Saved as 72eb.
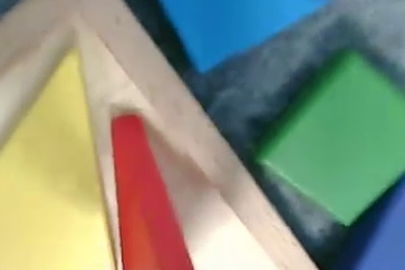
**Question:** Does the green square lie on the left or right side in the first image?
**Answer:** Right

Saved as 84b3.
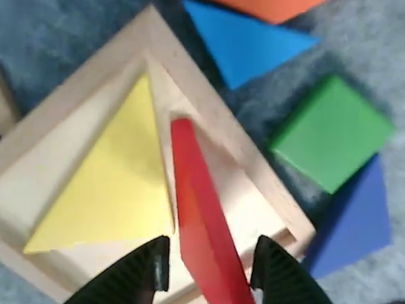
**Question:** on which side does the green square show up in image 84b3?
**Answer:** Right

